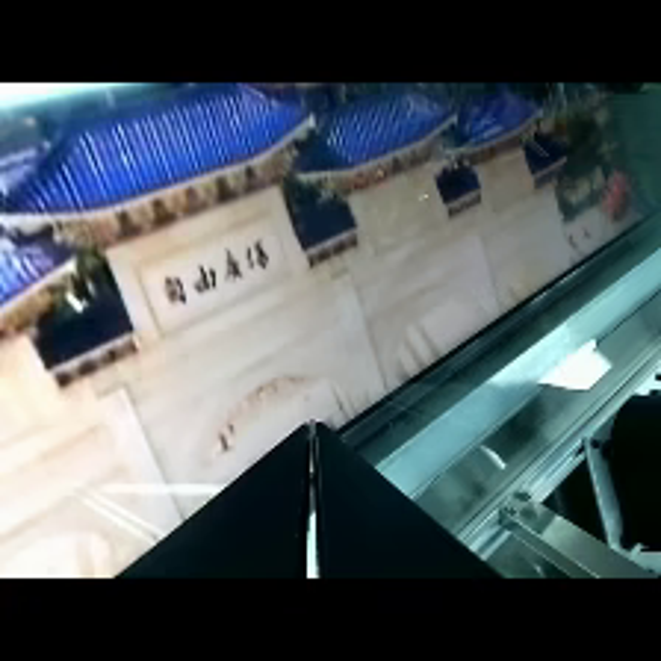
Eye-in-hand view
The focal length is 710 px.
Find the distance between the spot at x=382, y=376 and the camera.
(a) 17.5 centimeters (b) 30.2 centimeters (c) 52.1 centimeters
(c)
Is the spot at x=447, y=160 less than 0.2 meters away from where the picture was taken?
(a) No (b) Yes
(a)
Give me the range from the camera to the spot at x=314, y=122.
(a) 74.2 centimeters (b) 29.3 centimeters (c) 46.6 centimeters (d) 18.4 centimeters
(c)
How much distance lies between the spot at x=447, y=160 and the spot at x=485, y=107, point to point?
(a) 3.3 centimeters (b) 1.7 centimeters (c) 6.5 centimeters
(c)
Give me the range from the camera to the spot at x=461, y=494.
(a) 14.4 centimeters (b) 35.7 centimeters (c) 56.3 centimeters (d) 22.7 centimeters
(c)
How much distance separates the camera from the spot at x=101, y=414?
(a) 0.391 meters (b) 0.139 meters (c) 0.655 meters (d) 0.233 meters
(a)
